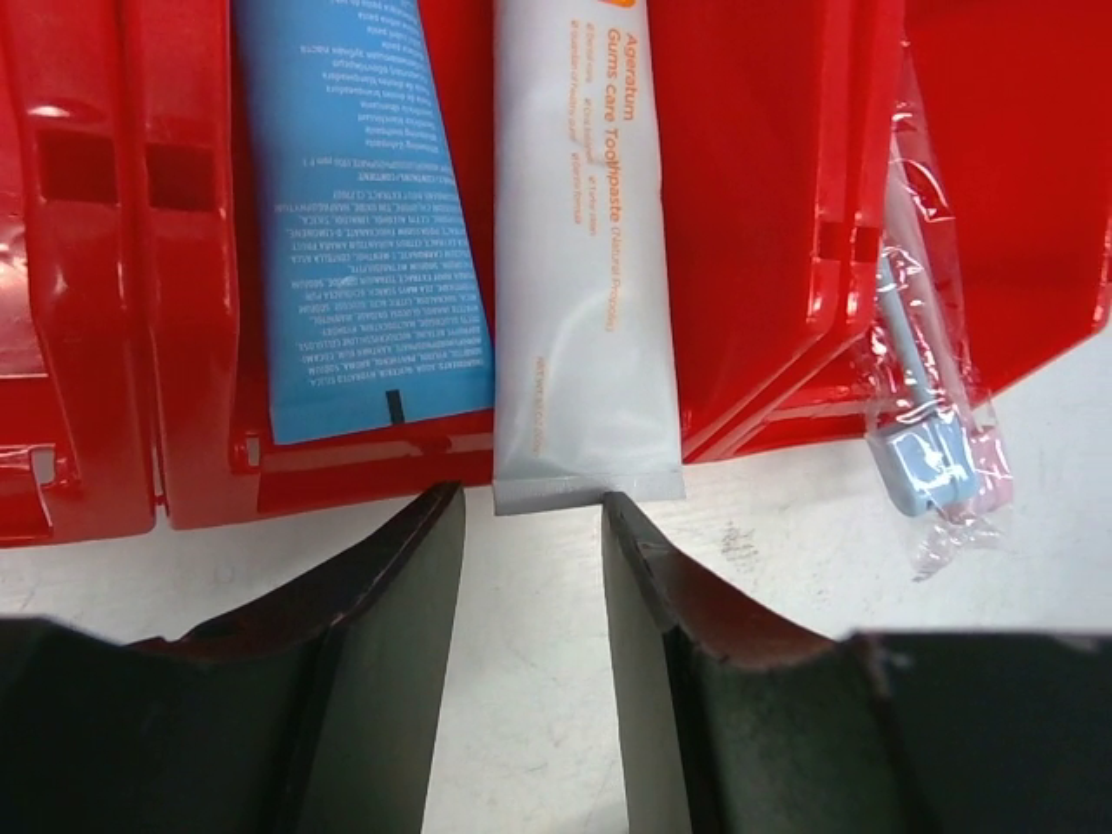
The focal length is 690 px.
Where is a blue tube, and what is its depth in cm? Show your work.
Location: (376, 322)
Endpoints: (260, 222), (459, 204)
Apparent size = sqrt((459 - 260)^2 + (222 - 204)^2) = 200 px
True size ≈ 3.7 cm
Distance = focal length * true size / apparent size = 690 * 3.7 / 200 = 12.8 cm
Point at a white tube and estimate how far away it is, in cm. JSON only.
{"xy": [584, 412], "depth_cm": 14.1}
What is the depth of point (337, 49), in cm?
11.8
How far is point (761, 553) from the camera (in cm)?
25.4
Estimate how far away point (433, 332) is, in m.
0.131
